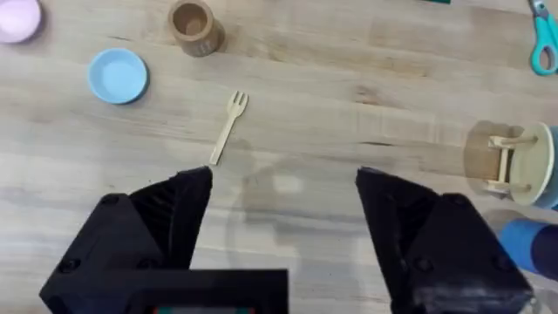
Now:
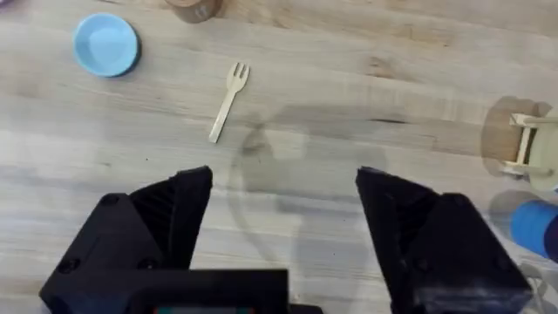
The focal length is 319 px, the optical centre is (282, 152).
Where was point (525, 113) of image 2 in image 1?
[501, 136]
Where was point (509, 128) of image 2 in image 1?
[488, 150]
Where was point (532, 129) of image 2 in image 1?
[509, 150]
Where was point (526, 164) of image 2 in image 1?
[507, 182]
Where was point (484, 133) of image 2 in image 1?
[465, 155]
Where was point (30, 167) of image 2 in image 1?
[36, 188]
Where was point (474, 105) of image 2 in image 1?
[455, 128]
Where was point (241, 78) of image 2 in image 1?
[240, 104]
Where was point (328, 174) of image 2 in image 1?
[322, 193]
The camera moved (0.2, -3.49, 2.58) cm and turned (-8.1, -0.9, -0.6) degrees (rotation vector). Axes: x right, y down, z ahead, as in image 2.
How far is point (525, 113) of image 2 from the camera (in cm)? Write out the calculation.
In image 1: (501, 136)
Lens distortion: small
Without the rotation = (501, 136) rotated by (8.1, 0.9, 0.6) degrees = (513, 92)
Shift in y = 92 - 113 = -21 px
Pixels from centre = 92 - 152 = -60 px
Depth = (focal length * move down - pixels from centre * move ahead) / shift = (319 * (-3.49) - (-60) * 2.58) / (-21) = (-1113.31 - (-154.8)) / (-21) = -958.51 / (-21) = 45.6 cm
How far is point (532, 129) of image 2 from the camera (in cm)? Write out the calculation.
In image 1: (509, 150)
Lens distortion: small
Without the rotation = (509, 150) rotated by (8.1, 0.9, 0.6) degrees = (519, 107)
Shift in y = 107 - 129 = -22 px
Pixels from centre = 107 - 152 = -45 px
Depth = (focal length * move down - pixels from centre * move ahead) / shift = (319 * (-3.49) - (-45) * 2.58) / (-22) = (-1113.31 - (-116.1)) / (-22) = -997.21 / (-22) = 45.3 cm
